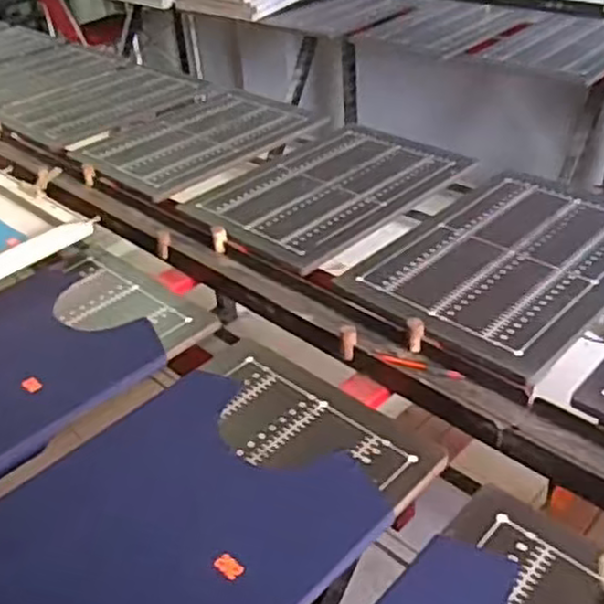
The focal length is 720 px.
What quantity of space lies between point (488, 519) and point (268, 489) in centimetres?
28.2

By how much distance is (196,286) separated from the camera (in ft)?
4.691

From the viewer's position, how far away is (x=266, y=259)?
1.432 meters

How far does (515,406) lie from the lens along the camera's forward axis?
41.10 inches

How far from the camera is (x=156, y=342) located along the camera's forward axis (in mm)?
1252

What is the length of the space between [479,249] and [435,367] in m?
0.390

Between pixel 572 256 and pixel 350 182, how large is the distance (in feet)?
1.803

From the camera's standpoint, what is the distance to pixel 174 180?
1.855m

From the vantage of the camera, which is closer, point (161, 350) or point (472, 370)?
point (472, 370)

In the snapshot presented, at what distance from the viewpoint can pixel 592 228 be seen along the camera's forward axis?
1.461m

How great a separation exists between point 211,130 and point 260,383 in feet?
3.819

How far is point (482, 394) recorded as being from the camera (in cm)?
106.7

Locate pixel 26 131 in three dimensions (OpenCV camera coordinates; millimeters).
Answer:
(-836, -518, 2154)

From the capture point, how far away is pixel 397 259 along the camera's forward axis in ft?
4.706

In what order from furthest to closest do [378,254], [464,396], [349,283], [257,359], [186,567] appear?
[378,254] → [349,283] → [257,359] → [464,396] → [186,567]

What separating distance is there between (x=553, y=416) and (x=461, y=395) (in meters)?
0.128

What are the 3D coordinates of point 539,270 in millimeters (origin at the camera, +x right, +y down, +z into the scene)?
(443, -61, 1353)

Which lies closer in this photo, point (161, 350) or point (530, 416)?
point (530, 416)

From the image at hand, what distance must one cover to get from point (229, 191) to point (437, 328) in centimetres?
78.4

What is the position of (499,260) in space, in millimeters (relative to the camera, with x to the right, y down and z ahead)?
(380, -81, 1397)

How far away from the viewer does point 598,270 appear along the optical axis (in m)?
1.334

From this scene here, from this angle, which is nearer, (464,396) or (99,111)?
(464,396)

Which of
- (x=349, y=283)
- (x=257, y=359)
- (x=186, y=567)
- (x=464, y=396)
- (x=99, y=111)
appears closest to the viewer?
(x=186, y=567)
